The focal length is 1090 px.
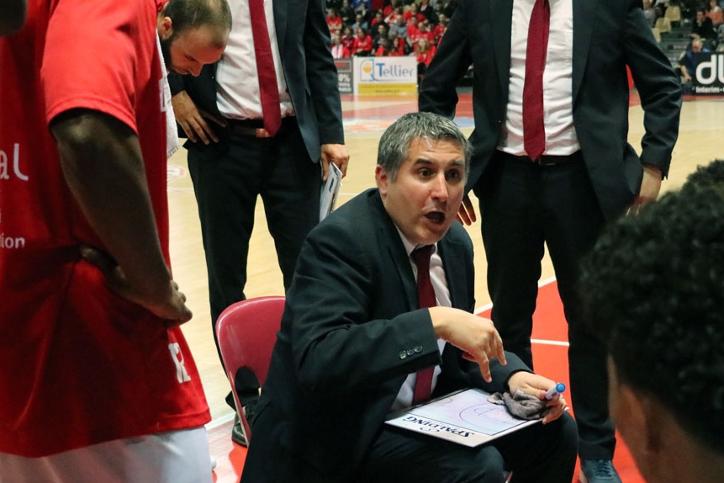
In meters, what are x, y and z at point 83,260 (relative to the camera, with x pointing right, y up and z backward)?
(-0.41, -0.03, -1.65)

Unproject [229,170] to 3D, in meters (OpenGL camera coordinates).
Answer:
(-0.49, 0.26, -4.08)

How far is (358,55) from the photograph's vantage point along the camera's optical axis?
23.4 metres

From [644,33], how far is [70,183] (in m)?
2.80

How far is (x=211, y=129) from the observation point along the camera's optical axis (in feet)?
13.4

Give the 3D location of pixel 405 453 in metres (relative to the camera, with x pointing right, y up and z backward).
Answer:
(0.10, -0.49, -2.56)

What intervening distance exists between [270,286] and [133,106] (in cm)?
516

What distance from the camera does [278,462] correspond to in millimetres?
2589

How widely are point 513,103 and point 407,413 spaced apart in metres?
1.58

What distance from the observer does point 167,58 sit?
127 inches

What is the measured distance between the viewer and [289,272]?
4.24 meters

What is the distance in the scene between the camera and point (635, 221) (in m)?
1.20

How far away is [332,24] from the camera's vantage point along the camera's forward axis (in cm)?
2663

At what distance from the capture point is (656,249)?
1.13 meters

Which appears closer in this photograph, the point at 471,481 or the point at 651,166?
the point at 471,481

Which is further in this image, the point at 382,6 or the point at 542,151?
the point at 382,6

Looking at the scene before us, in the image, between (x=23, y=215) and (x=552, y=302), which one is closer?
(x=23, y=215)

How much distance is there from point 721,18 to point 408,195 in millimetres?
20587

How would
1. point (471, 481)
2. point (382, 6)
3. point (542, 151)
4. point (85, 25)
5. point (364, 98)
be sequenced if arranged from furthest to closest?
point (382, 6) → point (364, 98) → point (542, 151) → point (471, 481) → point (85, 25)

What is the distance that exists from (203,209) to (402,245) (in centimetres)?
155

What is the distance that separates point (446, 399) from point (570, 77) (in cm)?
151

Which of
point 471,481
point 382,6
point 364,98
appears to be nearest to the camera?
point 471,481

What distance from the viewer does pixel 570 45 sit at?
384 cm
